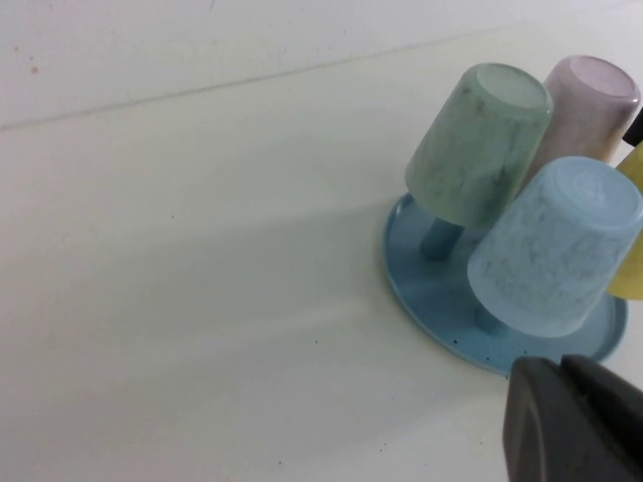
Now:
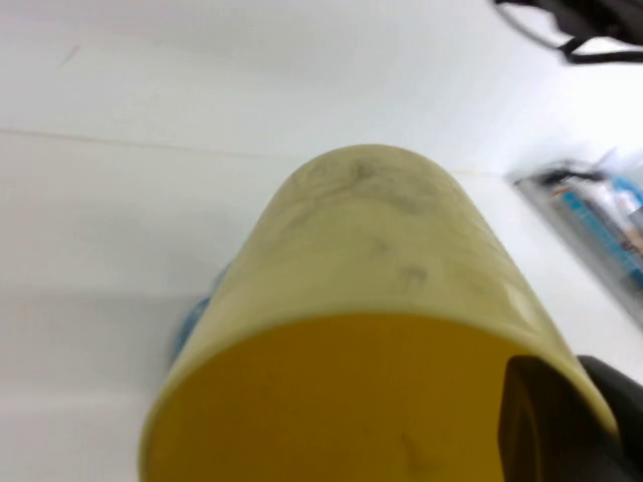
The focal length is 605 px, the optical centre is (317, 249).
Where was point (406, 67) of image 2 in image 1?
out of view
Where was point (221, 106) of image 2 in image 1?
[369, 0]
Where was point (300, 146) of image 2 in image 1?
[463, 15]
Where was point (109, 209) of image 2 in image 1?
[294, 138]
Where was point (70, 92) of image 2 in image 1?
[228, 36]
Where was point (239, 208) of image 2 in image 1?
[417, 102]
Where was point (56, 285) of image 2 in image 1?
[271, 216]
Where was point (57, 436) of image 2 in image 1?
[315, 343]
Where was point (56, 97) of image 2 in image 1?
[217, 46]
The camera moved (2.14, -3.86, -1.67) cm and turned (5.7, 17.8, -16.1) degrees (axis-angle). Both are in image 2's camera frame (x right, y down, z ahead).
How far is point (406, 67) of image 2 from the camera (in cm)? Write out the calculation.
Match in image 1: out of view, so can't triangulate
Depth by eye ≈ 69.3 cm
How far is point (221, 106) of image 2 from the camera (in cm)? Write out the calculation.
Match in image 1: (369, 0)
Lens distortion: small
Corrected for the turn = (369, 0) rotated by (-5.7, -17.8, 16.1) degrees = (240, 64)
Disparity in y = 64 - 106 = -42 px
Pixels from centre = 64 - 249 = -185 px
Depth = (focal length × move down - pixels from centre × move ahead) / disparity = (605 × (-3.86) - (-185) × (-1.67)) / (-42) = (-2335.3 - 308.95) / (-42) = -2644.25 / (-42) = 63.0 cm
